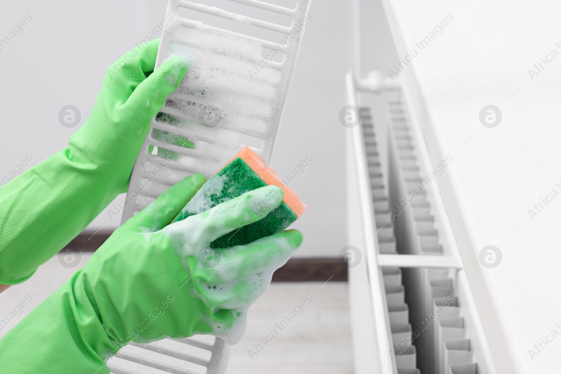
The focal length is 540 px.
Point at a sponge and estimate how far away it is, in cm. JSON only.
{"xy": [237, 185], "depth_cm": 41.7}
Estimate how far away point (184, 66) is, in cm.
43.2
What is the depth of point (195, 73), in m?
0.44
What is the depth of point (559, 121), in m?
0.26
